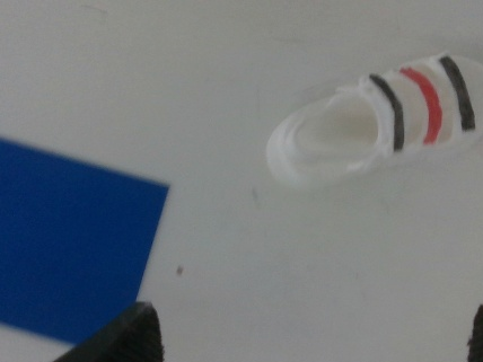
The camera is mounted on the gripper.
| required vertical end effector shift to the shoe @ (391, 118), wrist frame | Up: 0.027 m |
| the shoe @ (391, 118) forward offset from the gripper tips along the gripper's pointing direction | 0.139 m |
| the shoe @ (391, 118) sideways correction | Right: 0.042 m |
